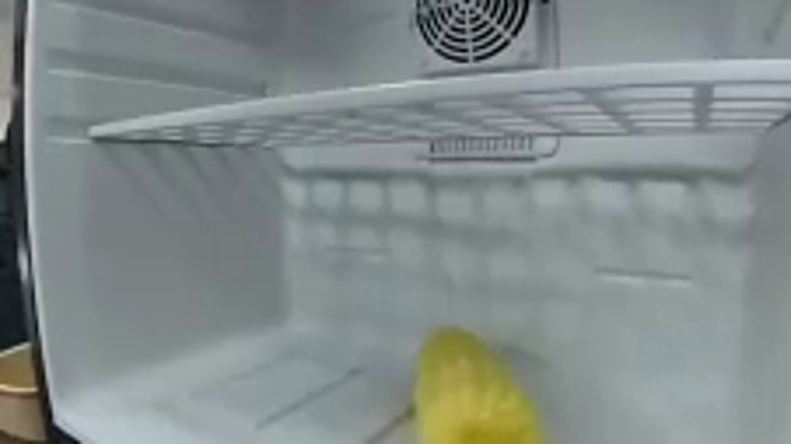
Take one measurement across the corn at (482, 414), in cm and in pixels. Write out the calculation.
True span ≈ 4.8 cm
Endpoints: (416, 431), (535, 402)
Apparent span = √((535 − 416)² + (431 − 402)²) = 122 px
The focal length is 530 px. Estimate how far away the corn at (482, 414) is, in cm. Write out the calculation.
Distance from the camera = focal length × true span ÷ apparent span = 530 × 4.8 ÷ 122 = 20.9 cm
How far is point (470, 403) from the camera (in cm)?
19.9
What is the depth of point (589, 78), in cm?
14.9
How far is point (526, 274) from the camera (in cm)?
34.6
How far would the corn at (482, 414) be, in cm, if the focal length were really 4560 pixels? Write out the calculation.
Distance from the camera = focal length × true span ÷ apparent span = 4560 × 4.8 ÷ 122 = 179.4 cm
